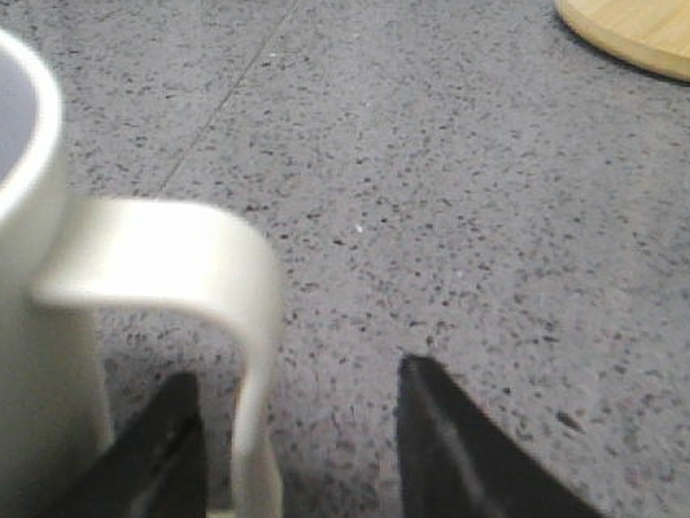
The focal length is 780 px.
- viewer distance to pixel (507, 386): 174 mm
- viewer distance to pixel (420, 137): 254 mm
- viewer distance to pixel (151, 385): 107 mm
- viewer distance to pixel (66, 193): 79 mm
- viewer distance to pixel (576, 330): 188 mm
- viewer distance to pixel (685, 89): 283 mm
